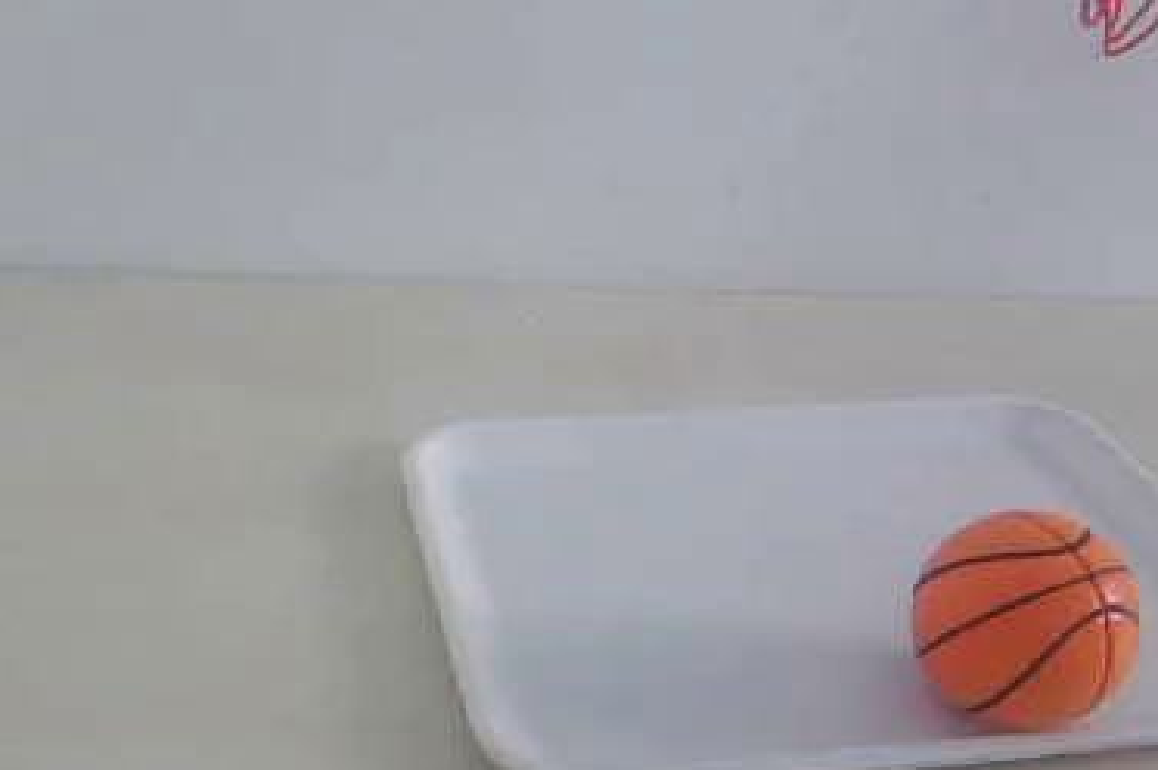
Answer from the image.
Q1. Hey, how wide's the orange ball in millimeters? Use a full sentence.
A1. The true width of the orange ball is 58 mm.

Q2. If you measured straight from the orange ball at x=1026, y=619 to the white tray at x=700, y=575 with a ruler, what would you get in millimeters? Use a full sentence.
A2. In the real scene, the orange ball and the white tray are separated by 113 mm, point to point.

Q3. distance camera the orange ball
Measure in millimeters. Use a full sentence.
A3. Measured from the camera, the orange ball is 406 mm away.

